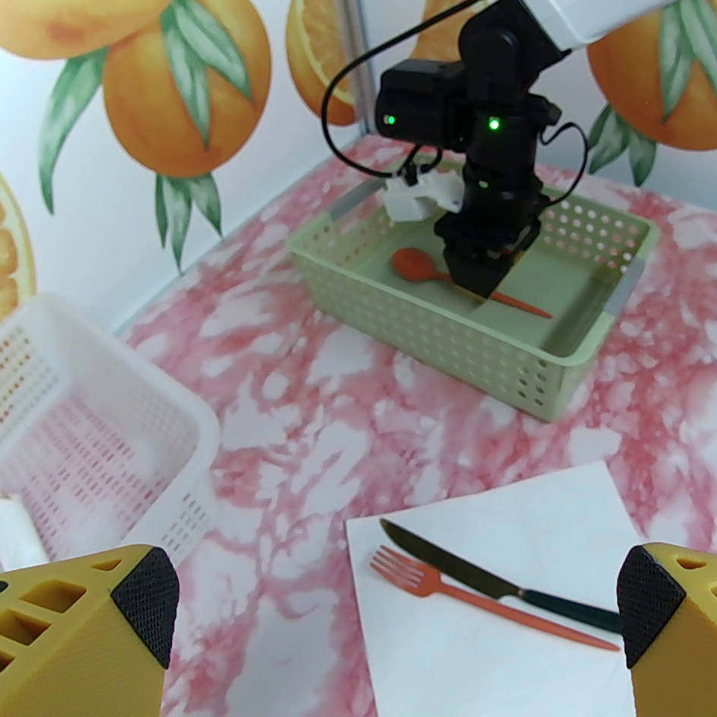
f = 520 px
Toward the knife at [428, 552], the spoon at [415, 266] needs a camera-frame move of 0.1 inches to the right, 8.5 inches down and 7.8 inches back.
To line up with the napkin at [557, 534], the gripper should sidestep right.
For the napkin at [557, 534] versus the spoon at [415, 266] in the camera frame, the vertical direction is down.
the spoon at [415, 266] is the destination; in depth from the camera, the napkin at [557, 534] goes farther
